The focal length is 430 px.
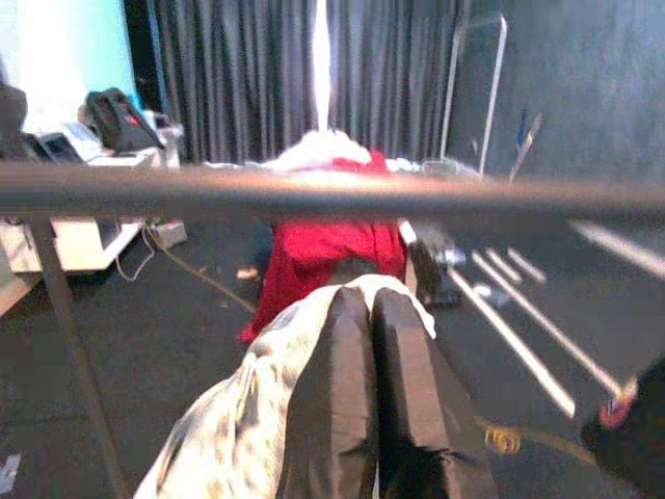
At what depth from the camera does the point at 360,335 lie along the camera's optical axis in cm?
7.4

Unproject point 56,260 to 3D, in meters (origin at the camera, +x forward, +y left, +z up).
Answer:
(0.538, 0.358, -0.010)

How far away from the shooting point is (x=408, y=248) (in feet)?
4.112

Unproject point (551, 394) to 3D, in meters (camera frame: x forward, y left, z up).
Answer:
(1.310, -0.664, -0.440)

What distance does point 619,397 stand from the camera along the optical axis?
0.617 metres

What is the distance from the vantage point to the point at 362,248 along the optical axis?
1279 mm

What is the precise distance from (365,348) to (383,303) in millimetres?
13

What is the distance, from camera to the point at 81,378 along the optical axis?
58.9cm

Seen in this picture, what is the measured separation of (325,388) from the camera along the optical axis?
6.7 centimetres

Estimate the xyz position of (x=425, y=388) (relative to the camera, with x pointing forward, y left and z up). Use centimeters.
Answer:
(6.6, -1.4, -2.1)

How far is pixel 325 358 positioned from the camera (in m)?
0.072

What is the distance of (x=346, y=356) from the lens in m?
0.071

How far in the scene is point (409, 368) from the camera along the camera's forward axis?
6.9 cm
